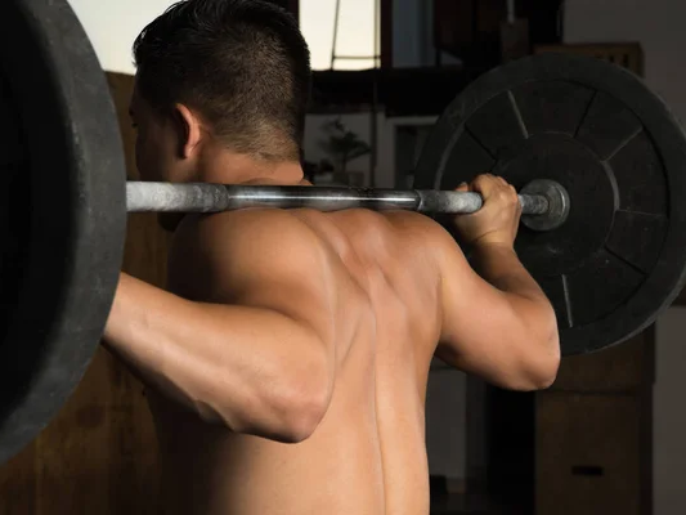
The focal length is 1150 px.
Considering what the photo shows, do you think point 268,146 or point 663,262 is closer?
point 268,146

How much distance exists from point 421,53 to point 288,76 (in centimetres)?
486

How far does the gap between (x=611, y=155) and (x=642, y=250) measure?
148 mm

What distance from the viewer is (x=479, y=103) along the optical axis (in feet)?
5.91

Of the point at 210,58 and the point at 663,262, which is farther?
the point at 663,262

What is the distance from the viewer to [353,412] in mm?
1120

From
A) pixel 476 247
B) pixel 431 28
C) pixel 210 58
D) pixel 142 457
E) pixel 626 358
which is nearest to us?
pixel 210 58

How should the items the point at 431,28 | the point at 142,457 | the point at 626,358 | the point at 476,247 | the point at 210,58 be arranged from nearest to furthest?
the point at 210,58
the point at 476,247
the point at 142,457
the point at 626,358
the point at 431,28

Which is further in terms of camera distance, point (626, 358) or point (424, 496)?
point (626, 358)

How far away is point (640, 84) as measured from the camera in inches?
66.2

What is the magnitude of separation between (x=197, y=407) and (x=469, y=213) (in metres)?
0.69

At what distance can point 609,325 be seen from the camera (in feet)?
5.52

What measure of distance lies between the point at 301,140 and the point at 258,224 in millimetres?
252

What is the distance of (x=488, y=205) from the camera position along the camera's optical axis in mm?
1516

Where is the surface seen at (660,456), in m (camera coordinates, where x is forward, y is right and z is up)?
(3.95, 1.09, -0.68)

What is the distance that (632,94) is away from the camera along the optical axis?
66.1 inches

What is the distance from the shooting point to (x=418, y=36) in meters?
5.98

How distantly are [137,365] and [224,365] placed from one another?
66mm

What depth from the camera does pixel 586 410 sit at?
11.4ft

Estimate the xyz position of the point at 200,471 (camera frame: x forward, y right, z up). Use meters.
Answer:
(1.09, -0.13, -0.20)

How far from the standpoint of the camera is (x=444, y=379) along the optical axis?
514 centimetres

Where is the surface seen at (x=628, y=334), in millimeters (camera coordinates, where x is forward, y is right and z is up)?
(1674, 415, -111)

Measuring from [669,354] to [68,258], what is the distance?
3.40 meters
